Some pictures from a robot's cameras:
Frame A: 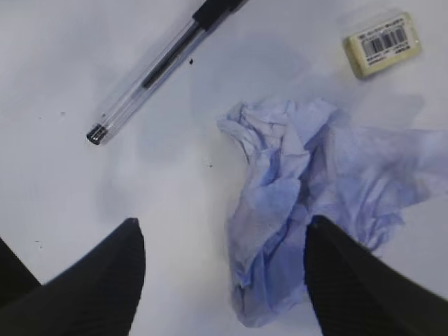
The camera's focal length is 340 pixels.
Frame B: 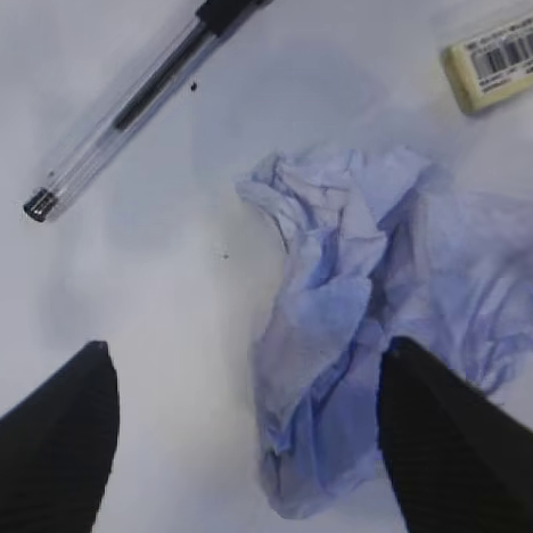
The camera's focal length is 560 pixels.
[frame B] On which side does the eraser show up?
right
